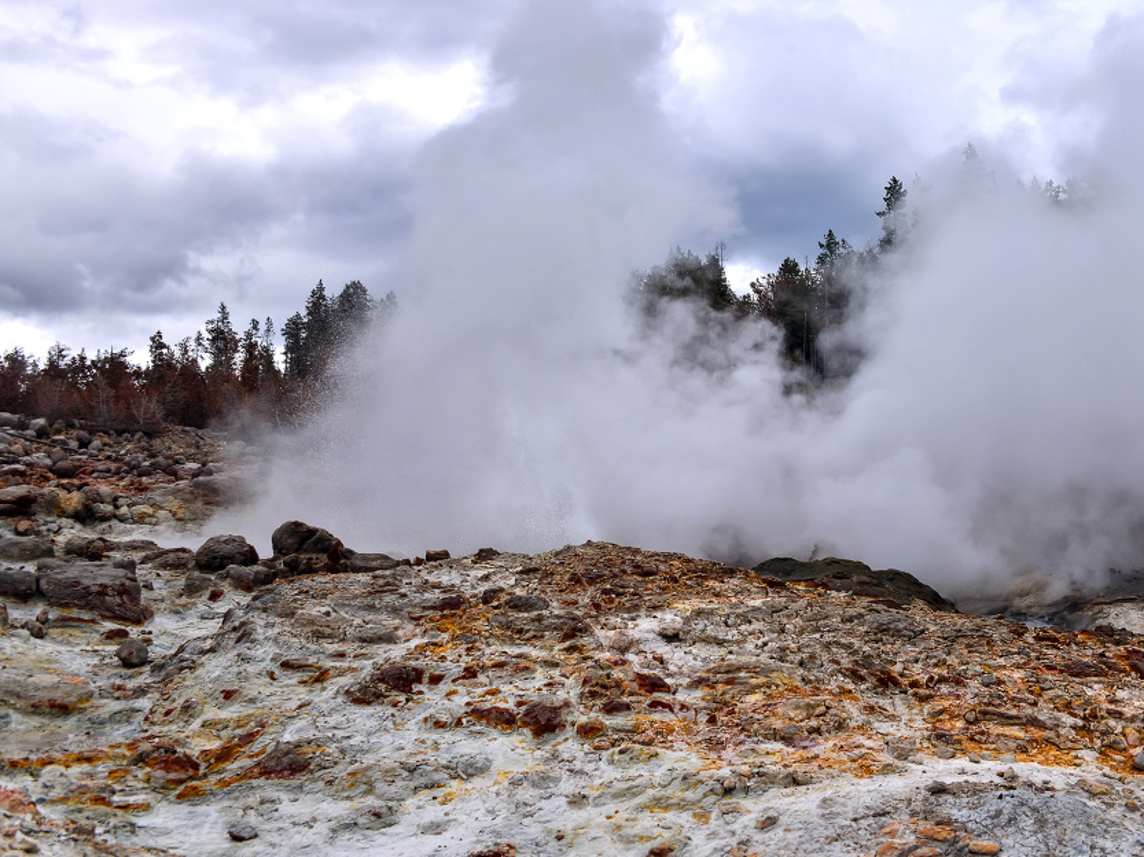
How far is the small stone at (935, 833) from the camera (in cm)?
450.8
